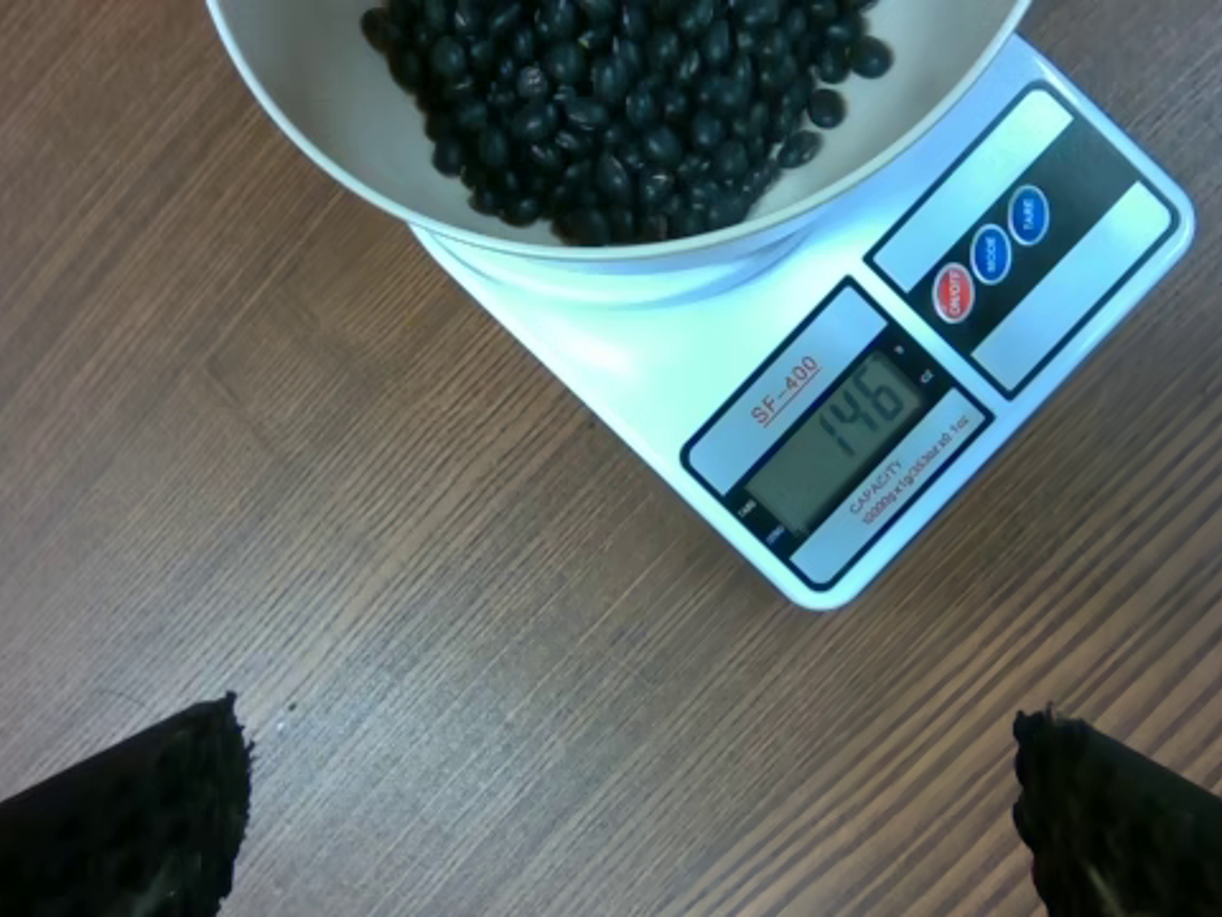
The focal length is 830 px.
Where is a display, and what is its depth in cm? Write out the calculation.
Position in the image: (843, 434)
Opposite edges: (768, 511), (902, 378)
Span in the image = sqrt((902 - 768)^2 + (511 - 378)^2) = 189 px
Physical span: about 5.1 cm
Depth = focal length * physical span / span in the image = 830 * 5.1 / 189 = 22.4 cm
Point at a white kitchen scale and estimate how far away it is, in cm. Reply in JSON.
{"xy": [821, 390], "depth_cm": 22.3}
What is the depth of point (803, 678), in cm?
24.0
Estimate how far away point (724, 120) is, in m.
0.198
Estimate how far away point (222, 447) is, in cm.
26.1
